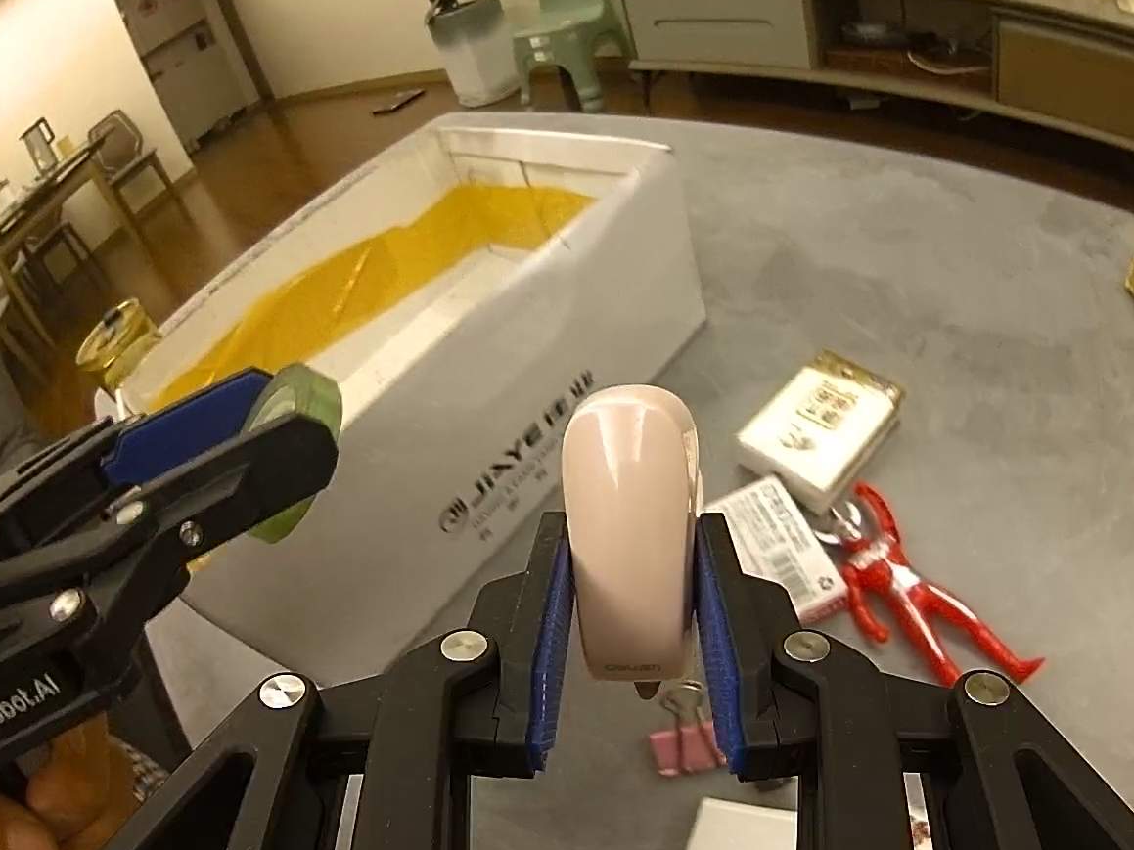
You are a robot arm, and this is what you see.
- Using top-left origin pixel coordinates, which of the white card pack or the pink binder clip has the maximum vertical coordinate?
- the pink binder clip
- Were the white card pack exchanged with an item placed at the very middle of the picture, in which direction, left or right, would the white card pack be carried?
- left
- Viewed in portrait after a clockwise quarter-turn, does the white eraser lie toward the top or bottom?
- bottom
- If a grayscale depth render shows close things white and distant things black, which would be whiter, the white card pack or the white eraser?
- the white eraser
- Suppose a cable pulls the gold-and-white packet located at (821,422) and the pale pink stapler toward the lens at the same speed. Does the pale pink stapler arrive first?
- yes
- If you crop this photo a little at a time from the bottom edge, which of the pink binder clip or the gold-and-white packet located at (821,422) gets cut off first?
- the pink binder clip
